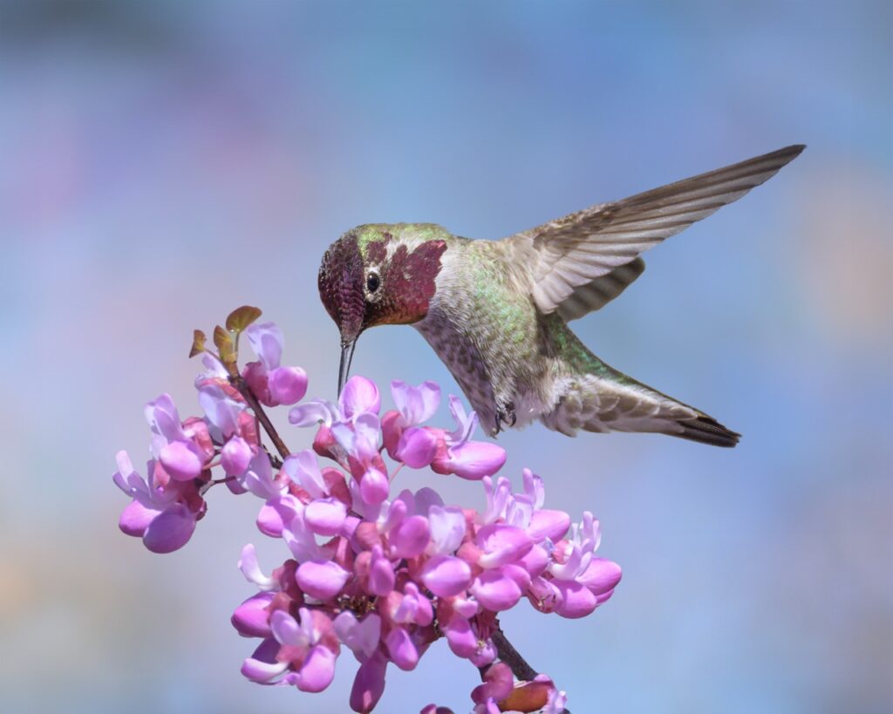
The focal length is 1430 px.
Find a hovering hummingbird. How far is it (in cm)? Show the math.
Location: (529, 305)
Edges: (333, 316), (801, 148)
Size in the image = √((801 - 333)² + (316 - 148)²) = 497 px
Actual size ≈ 9.5 cm
Depth = focal length × actual size / size in the image = 1430 × 9.5 / 497 = 27.3 cm
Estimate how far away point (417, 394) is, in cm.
19.0
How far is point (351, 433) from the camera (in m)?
0.186
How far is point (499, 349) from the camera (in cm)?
27.2
